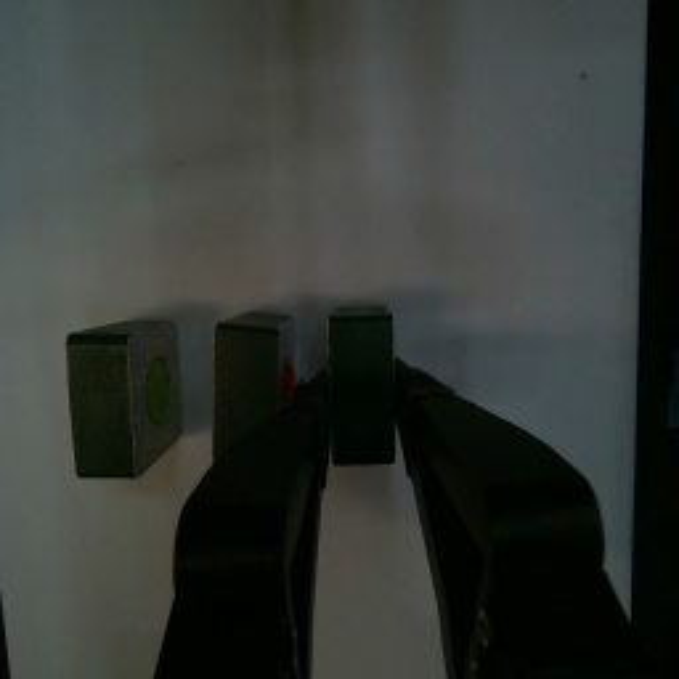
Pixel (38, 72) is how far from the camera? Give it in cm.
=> 16.5 cm.
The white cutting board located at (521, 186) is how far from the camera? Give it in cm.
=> 16.1 cm.
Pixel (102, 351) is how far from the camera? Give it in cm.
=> 13.7 cm.
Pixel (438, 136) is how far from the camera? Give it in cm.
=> 16.1 cm.
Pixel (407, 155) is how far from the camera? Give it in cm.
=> 16.2 cm.
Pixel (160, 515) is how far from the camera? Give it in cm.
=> 17.9 cm.
